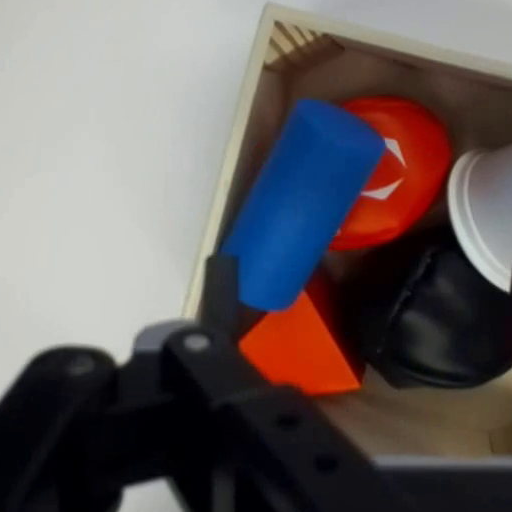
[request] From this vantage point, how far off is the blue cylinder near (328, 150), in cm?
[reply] 20 cm
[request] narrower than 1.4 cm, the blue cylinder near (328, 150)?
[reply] no
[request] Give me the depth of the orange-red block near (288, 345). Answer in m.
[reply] 0.25 m
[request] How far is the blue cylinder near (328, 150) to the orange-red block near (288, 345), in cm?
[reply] 8 cm
